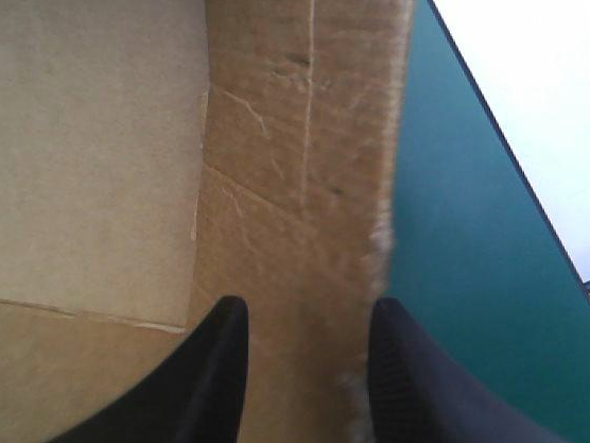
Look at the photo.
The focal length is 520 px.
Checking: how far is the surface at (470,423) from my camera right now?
About 7.3 cm

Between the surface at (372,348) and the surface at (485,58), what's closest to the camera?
The surface at (372,348)

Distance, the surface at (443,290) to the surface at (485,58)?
About 11.0 cm

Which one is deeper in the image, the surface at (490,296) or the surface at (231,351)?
The surface at (490,296)

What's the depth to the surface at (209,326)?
About 10.2 cm

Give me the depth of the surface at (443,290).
About 24.2 cm

